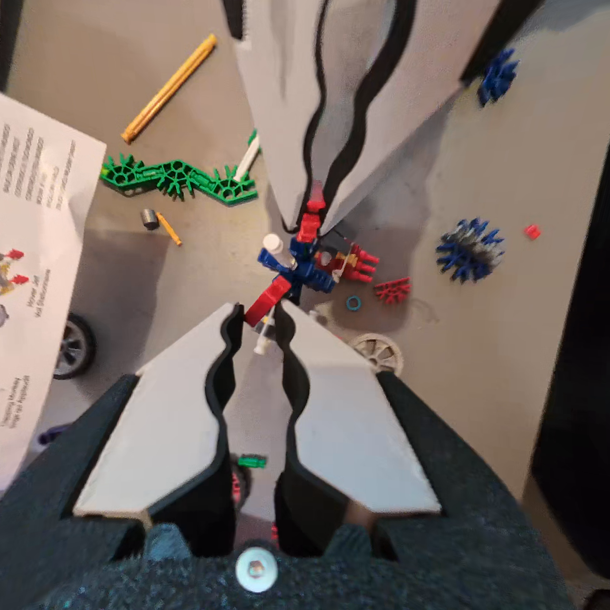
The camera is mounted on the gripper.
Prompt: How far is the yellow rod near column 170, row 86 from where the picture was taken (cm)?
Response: 23.7cm

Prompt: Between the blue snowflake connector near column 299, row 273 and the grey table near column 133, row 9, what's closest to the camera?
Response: the blue snowflake connector

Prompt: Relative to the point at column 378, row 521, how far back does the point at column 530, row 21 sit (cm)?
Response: 19.6cm

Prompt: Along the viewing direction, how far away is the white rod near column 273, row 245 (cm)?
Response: 13.8cm

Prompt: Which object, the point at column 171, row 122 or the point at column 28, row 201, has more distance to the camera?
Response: the point at column 171, row 122

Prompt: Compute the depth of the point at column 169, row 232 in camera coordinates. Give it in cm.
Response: 23.4cm

